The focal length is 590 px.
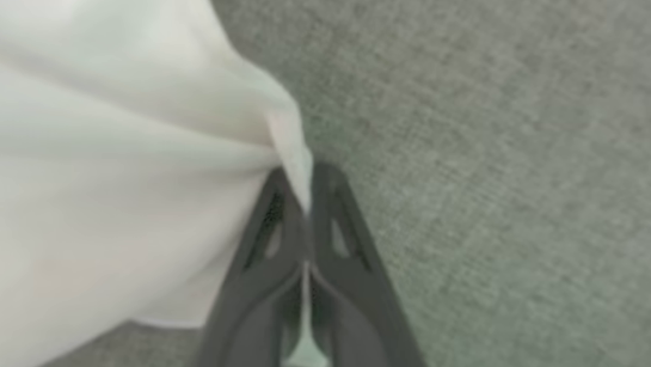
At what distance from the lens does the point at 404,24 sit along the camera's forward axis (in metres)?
0.09

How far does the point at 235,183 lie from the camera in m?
0.09

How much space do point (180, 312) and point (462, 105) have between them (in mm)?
57

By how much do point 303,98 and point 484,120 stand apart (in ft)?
0.10

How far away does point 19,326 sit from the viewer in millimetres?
84

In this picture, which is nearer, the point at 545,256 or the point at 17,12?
the point at 17,12

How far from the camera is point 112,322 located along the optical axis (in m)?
0.09

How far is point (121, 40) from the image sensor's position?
7.7 centimetres

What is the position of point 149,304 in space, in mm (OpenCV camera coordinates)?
(-27, 18, 89)

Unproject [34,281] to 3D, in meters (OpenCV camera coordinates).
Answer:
(-0.042, 0.014, 0.083)

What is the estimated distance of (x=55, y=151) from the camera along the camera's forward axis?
3.12 inches

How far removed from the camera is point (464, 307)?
10.6 centimetres

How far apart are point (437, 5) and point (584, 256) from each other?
55 millimetres

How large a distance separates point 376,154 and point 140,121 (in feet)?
0.12

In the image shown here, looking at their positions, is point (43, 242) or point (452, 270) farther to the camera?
point (452, 270)

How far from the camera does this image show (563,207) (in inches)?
4.22

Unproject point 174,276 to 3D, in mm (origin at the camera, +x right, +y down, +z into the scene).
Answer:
(-23, 14, 88)

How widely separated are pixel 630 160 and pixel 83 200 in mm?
95

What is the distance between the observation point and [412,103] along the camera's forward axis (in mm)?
95

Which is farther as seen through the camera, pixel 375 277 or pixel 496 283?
pixel 496 283
